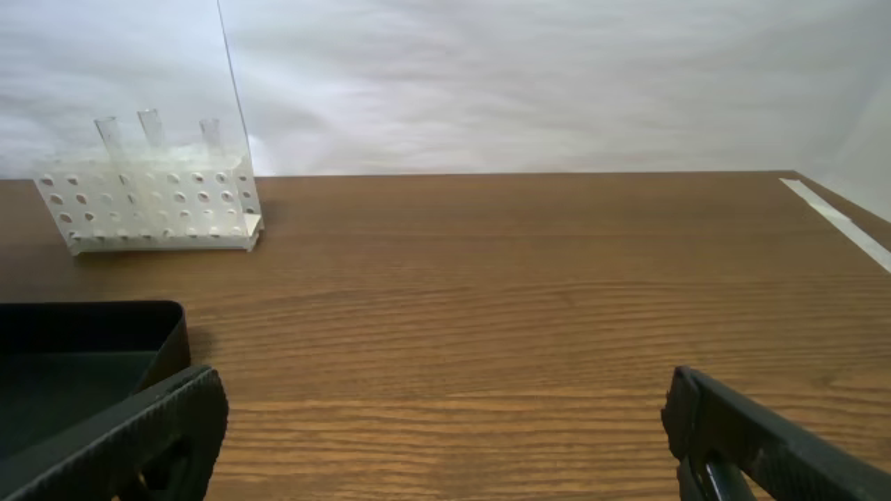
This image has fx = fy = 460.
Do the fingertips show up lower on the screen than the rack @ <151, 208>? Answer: yes
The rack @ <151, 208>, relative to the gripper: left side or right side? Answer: left
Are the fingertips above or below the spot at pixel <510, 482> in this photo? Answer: above
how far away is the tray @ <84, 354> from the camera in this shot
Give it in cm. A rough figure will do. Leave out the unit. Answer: 33
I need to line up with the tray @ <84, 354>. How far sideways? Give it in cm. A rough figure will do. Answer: 27 left
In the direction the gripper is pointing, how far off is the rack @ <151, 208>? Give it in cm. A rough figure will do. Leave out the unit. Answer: 29
